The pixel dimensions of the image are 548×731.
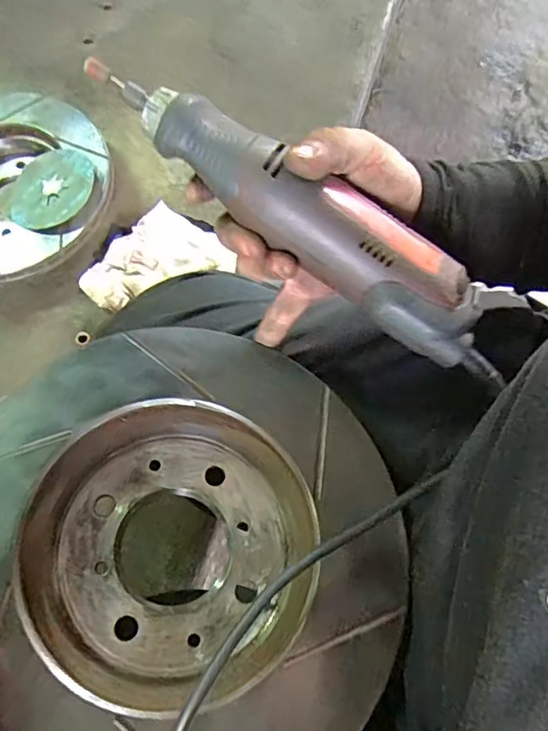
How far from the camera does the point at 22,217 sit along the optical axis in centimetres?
60.3

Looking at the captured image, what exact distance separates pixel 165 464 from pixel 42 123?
517 millimetres

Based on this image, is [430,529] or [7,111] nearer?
[430,529]

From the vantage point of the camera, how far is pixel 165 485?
33.6cm

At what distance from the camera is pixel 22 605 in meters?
0.27

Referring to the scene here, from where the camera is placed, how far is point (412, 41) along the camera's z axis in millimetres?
1060

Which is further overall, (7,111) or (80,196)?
(7,111)

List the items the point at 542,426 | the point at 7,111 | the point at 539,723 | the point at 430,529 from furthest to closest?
the point at 7,111 > the point at 430,529 > the point at 542,426 > the point at 539,723

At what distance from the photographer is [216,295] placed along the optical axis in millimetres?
390

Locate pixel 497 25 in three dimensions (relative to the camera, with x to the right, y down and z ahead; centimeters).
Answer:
(42.4, -64.9, 106.7)

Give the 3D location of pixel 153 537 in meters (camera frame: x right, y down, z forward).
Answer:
(-0.120, 0.170, 0.529)

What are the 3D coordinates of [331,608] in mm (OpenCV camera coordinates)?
(30, 128, 289)

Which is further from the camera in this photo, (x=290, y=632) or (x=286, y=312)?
(x=286, y=312)

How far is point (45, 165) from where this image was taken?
0.64m

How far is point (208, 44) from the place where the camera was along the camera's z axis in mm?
752

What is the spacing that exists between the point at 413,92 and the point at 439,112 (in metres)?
0.06

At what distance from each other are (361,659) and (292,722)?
0.148 ft

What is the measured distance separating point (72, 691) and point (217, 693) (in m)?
0.07

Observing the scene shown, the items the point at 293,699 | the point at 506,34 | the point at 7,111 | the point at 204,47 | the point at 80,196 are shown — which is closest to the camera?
the point at 293,699

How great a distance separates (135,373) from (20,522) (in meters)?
0.10

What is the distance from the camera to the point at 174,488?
33.6 centimetres

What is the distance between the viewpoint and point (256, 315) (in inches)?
14.72

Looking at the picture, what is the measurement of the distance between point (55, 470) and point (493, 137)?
3.170 feet
